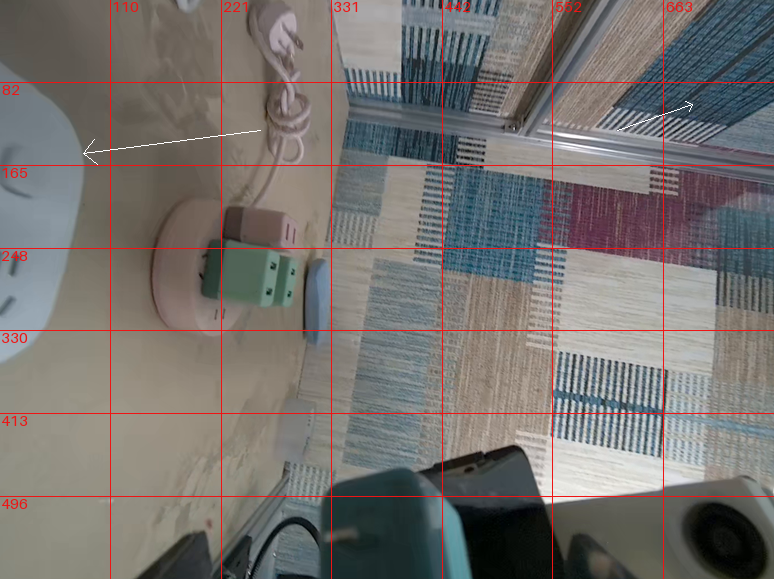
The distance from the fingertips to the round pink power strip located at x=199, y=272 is 226 millimetres.
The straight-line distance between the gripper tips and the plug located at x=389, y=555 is 16 millimetres.
